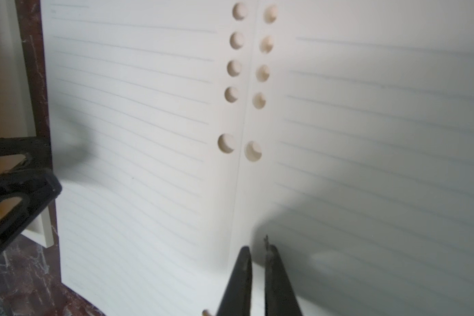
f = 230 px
If a waterline drawn on the image rose steadily from its bottom edge, which of the lined page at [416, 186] or the notebook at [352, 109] would it reach first?
Answer:
the lined page
Suppose a haze effect is added that grows stronger toward the top of the picture; which of the lined page or the notebook looks hazier?
Answer:
the notebook
Which way, right or left, should the notebook be pushed, as seen from the camera, to bring it to the middle of the picture?
Answer:
left
To lose sight of the lined page as quickly as possible by panning, which way should the camera go, right or left?
Answer:
left
